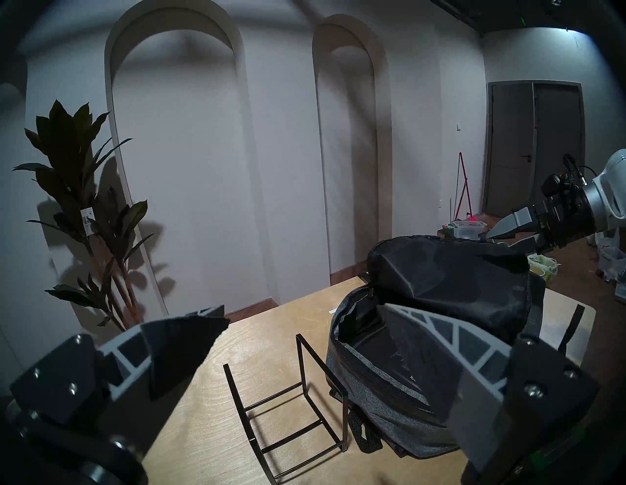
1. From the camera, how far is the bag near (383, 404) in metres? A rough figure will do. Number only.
0.3
